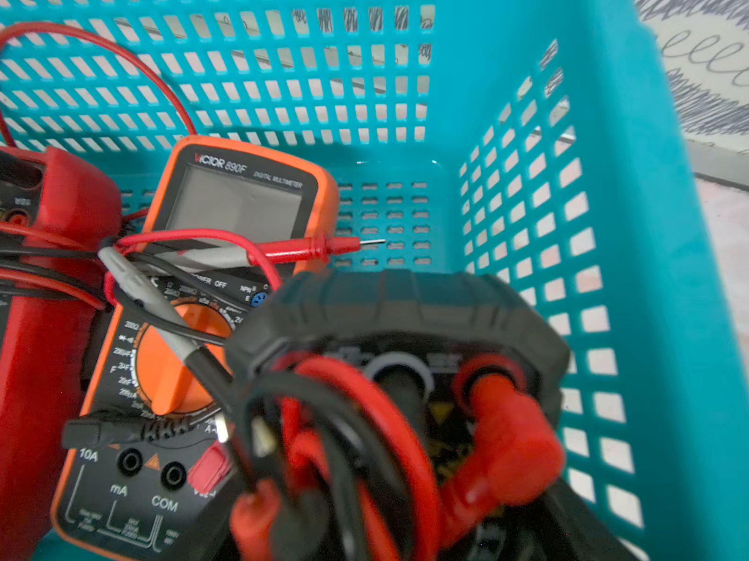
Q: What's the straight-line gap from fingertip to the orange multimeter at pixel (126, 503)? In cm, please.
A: 11.5 cm.
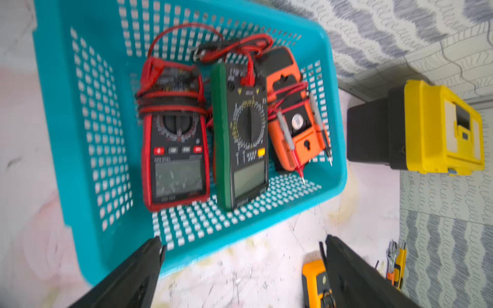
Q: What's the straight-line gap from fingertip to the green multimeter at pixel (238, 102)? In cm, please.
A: 14.7 cm.
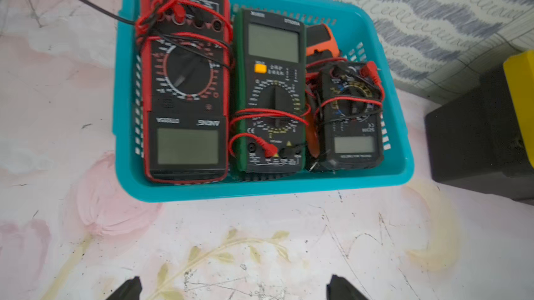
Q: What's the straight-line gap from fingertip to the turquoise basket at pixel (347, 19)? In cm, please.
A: 39.7 cm.
